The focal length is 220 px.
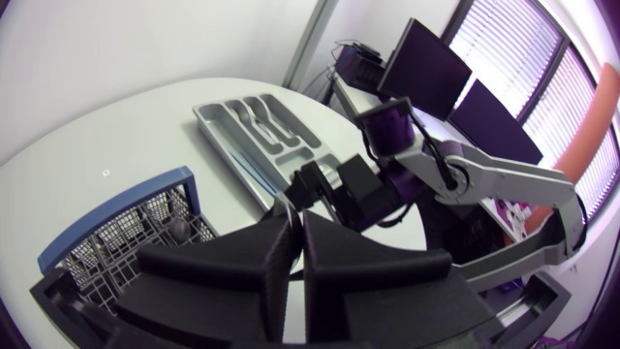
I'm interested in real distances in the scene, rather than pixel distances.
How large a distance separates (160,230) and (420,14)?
2043 millimetres

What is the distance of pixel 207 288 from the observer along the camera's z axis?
38 mm

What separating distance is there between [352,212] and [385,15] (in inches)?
73.84

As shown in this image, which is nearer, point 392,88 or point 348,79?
point 392,88

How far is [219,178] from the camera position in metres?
0.464

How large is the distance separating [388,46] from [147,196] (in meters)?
1.951

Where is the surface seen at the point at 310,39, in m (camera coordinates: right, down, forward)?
(0.038, -0.470, 0.779)

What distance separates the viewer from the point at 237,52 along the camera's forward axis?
83.8cm

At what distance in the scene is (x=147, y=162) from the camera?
41.0 centimetres

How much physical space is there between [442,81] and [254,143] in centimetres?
121.2

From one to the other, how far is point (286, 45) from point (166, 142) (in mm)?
860

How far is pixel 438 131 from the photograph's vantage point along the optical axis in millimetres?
1418

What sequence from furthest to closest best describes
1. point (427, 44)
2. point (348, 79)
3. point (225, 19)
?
point (348, 79), point (427, 44), point (225, 19)

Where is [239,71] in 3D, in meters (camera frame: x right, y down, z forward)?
(-0.280, -0.399, 0.926)

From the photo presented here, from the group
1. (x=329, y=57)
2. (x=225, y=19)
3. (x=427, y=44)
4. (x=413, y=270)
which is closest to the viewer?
(x=413, y=270)

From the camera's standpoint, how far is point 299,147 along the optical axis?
572 millimetres

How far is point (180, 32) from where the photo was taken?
55.0 cm

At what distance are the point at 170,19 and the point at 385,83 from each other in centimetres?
101.2

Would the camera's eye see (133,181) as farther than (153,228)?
Yes

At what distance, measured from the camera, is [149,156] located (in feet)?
1.389

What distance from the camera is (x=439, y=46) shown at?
912 mm

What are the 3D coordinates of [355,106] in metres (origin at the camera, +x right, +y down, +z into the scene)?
(0.270, -0.260, 1.054)

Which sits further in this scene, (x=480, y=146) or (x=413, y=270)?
(x=480, y=146)
